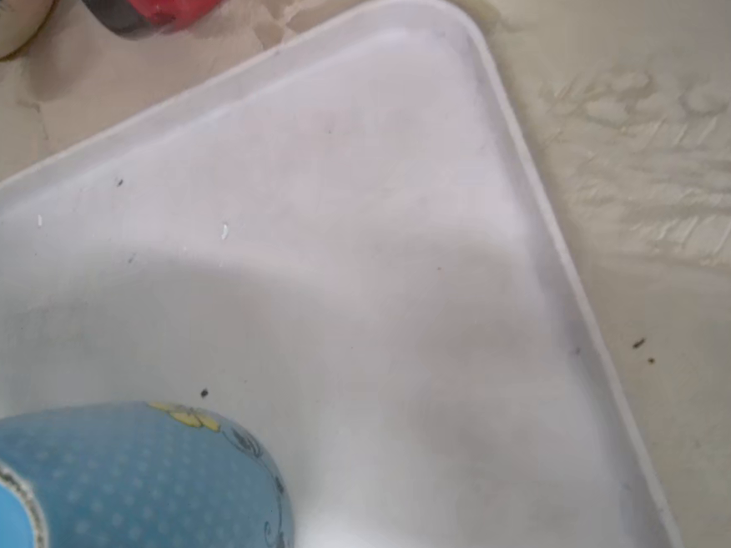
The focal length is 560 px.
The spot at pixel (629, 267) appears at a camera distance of 196 mm.
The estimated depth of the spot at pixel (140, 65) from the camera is 258 mm.
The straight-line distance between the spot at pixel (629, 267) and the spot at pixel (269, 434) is 127 mm.
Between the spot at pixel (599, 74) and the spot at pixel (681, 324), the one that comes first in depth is the spot at pixel (681, 324).
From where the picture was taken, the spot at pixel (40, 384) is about 215 mm away.
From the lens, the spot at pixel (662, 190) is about 201 mm away.
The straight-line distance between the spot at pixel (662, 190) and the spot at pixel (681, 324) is 41 mm.
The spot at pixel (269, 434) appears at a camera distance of 194 mm.
